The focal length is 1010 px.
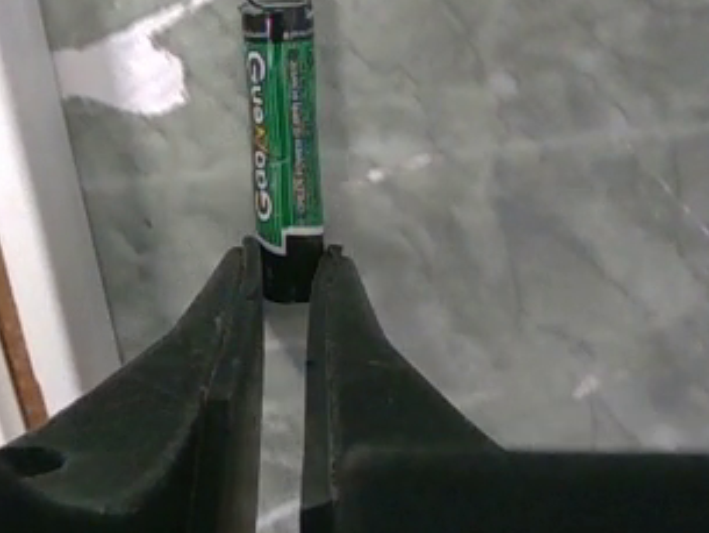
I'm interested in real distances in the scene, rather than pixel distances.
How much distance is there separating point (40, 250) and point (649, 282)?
0.09m

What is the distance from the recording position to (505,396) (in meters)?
0.17

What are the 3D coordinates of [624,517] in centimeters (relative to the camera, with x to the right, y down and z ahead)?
(0.8, 0.8, 3.3)

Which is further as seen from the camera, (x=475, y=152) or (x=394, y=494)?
(x=475, y=152)

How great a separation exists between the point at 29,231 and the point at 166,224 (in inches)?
1.03

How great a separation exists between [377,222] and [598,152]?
0.03 m

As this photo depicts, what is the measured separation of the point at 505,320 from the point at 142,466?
0.308ft

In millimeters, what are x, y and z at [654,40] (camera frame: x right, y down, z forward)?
(43, -32, 142)

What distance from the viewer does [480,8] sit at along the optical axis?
0.459 feet

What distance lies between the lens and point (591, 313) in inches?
6.30

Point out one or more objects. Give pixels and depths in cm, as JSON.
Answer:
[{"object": "green battery", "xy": [280, 143], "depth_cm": 13.7}]

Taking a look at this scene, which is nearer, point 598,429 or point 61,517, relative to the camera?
point 61,517

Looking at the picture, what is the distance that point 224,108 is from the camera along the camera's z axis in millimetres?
146

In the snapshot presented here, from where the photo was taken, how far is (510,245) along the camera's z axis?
15.5 centimetres

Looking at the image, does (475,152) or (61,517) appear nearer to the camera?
(61,517)

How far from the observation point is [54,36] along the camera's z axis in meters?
0.14

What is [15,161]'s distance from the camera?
0.13 metres

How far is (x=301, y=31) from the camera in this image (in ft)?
0.44
